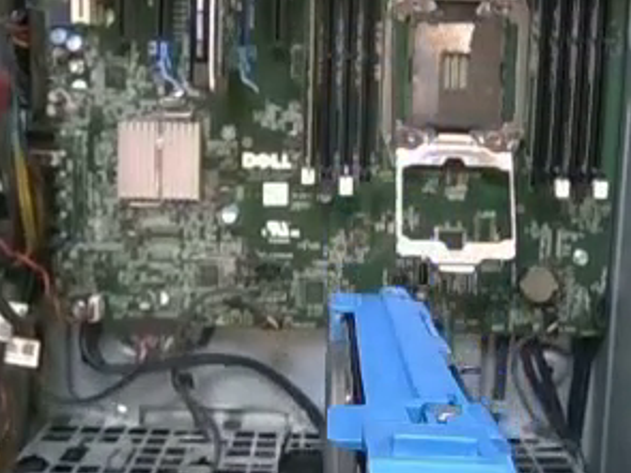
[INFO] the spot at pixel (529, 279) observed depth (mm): 462
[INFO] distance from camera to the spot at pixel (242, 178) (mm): 461
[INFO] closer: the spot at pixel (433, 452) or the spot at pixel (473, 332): spot at pixel (433, 452)
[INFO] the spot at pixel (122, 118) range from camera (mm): 455
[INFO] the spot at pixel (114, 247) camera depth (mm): 467
